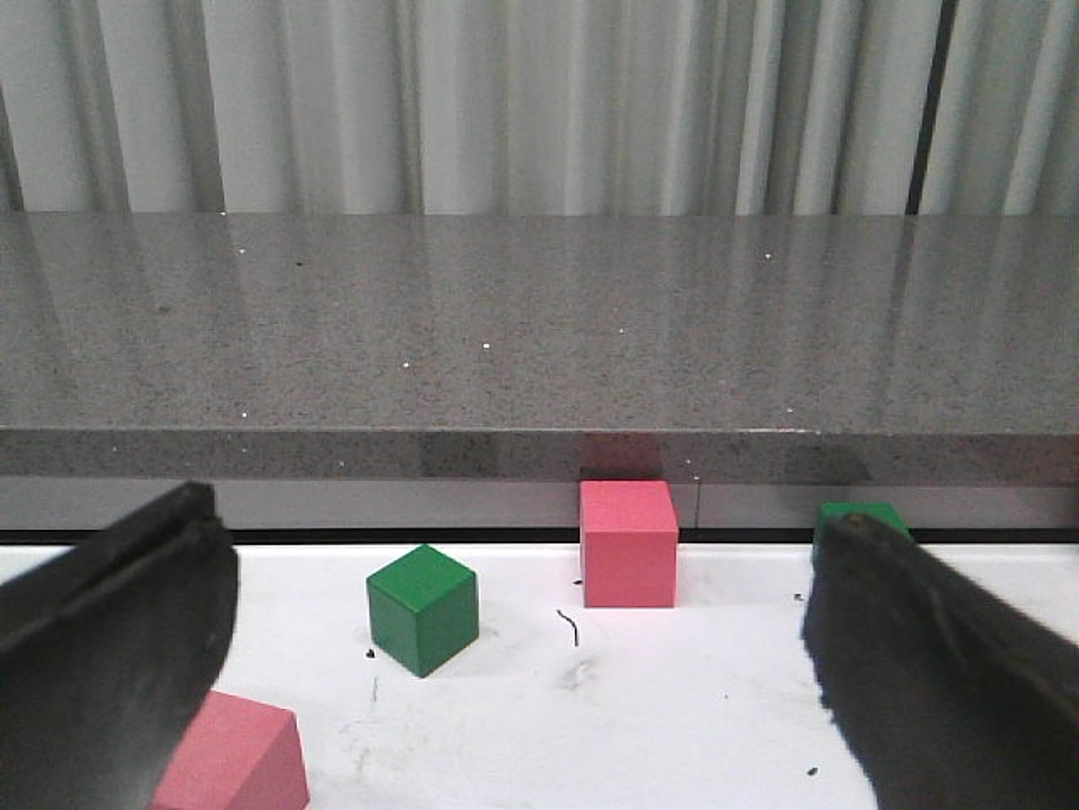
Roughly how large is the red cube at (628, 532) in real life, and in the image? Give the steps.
Real size ≈ 8.1 cm
Opposite edges: (628, 481), (628, 606)
Size in pixels = 606 - 481 = 125 px
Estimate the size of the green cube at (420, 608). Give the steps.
Real size ≈ 7.5 cm
Opposite edges: (375, 642), (473, 570)
Size in pixels = √((473 - 375)² + (642 - 570)²) = 122 px
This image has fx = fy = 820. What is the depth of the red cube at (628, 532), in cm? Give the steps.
Distance = focal length · real size / size in pixels = 820 · 8.1 / 125 = 53.1 cm
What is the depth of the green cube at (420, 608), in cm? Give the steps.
Distance = focal length · real size / size in pixels = 820 · 7.5 / 122 = 50.4 cm
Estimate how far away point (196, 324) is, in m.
0.75
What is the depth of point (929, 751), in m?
0.08
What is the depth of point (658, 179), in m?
1.11
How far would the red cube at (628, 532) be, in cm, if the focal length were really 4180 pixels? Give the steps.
Distance = focal length · real size / size in pixels = 4180 · 8.1 / 125 = 270.9 cm
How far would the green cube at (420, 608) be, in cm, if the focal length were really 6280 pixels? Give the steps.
Distance = focal length · real size / size in pixels = 6280 · 7.5 / 122 = 386.1 cm
